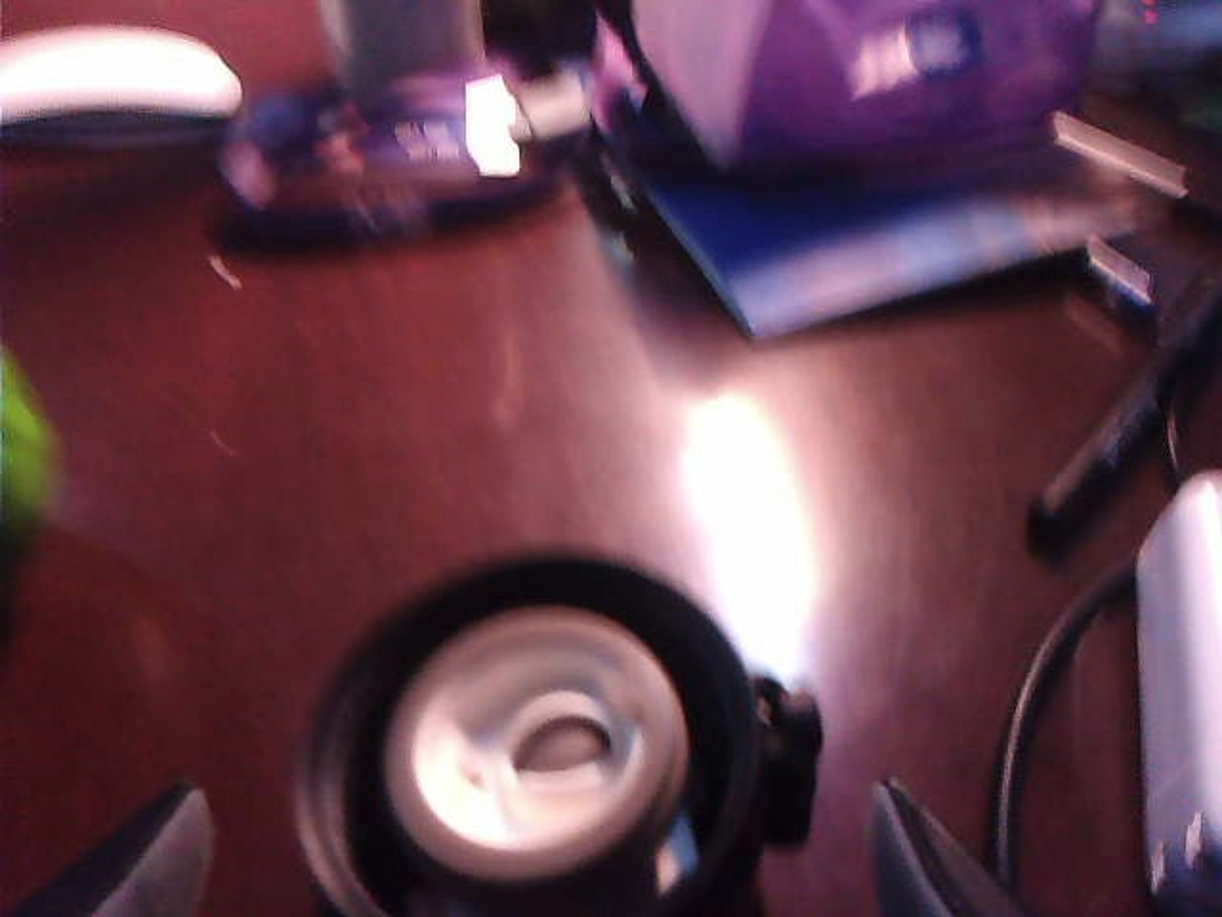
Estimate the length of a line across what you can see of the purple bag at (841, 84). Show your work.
Physical size ≈ 16.8 cm
Opposite edges: (600, 84), (1079, 84)
Size in the image = 1079 − 600 = 479 px
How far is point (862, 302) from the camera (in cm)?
25.7
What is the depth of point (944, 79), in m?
0.271
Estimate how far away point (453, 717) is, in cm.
12.1
